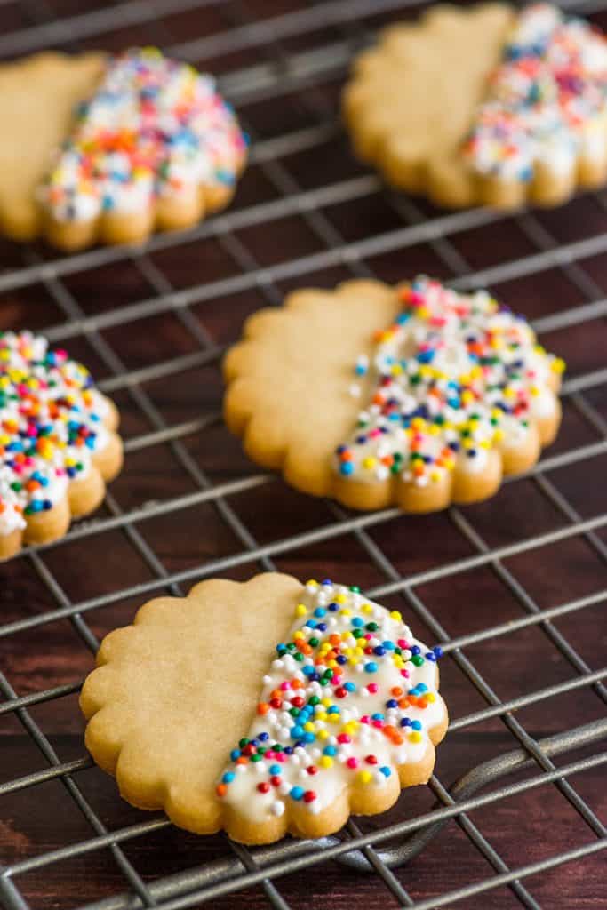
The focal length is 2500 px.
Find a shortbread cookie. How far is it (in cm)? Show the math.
Position in the image: (263, 707)
Endpoints: (83, 710), (443, 707)
Size in pixels = sqrt((443 - 83)**2 + (710 - 707)**2) = 360 px
True size ~ 5.9 cm
Depth = focal length * true size / size in pixels = 2500 * 5.9 / 360 = 41.0 cm
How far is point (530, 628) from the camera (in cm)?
44.6
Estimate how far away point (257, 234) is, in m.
0.525
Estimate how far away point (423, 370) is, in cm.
47.0
